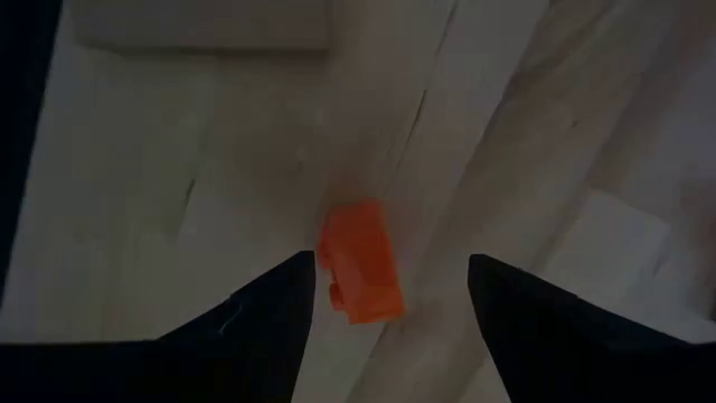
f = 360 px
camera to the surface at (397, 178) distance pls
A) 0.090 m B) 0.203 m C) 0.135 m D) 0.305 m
C
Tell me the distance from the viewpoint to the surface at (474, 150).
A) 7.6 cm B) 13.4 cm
B
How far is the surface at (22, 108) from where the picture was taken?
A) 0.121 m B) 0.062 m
A
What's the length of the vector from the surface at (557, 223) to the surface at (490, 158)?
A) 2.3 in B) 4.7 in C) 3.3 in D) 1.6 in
D
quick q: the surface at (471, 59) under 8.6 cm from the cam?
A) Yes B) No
B
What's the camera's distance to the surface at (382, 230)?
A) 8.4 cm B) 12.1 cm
B
